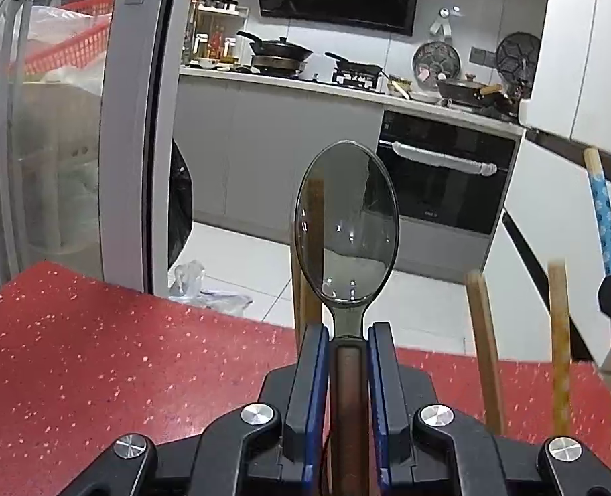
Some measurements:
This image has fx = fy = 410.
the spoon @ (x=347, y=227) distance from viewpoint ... 13.2 cm
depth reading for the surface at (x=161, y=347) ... 39.4 cm
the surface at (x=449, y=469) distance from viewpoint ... 6.6 cm
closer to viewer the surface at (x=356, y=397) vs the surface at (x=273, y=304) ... The surface at (x=356, y=397)
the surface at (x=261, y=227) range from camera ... 203.7 cm
